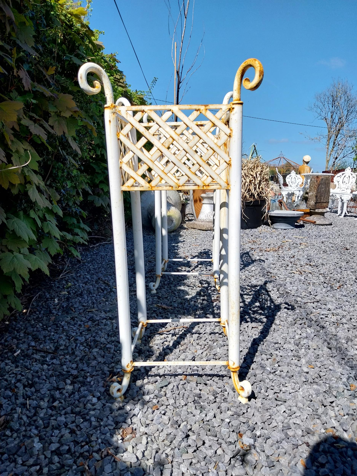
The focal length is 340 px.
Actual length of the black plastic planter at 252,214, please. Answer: The real-world length of the black plastic planter at 252,214 comes to approximately 0.47 m.
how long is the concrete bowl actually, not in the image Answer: Lengthwise, the concrete bowl comes in at around 0.46 m.
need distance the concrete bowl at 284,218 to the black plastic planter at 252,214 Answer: A straight line from the concrete bowl at 284,218 to the black plastic planter at 252,214 would be 0.48 m long.
